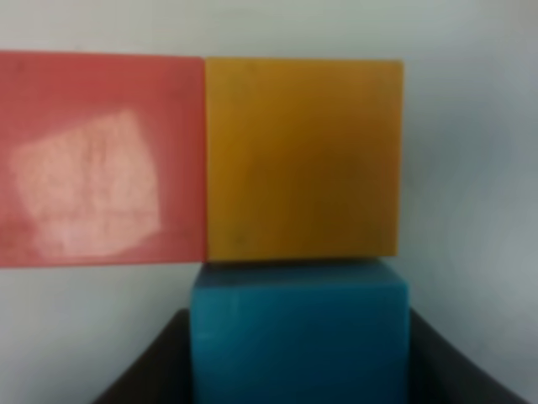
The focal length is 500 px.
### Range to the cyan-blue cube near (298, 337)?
Approximately 10.0 centimetres.

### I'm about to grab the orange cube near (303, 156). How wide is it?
Best guess: 3.8 centimetres.

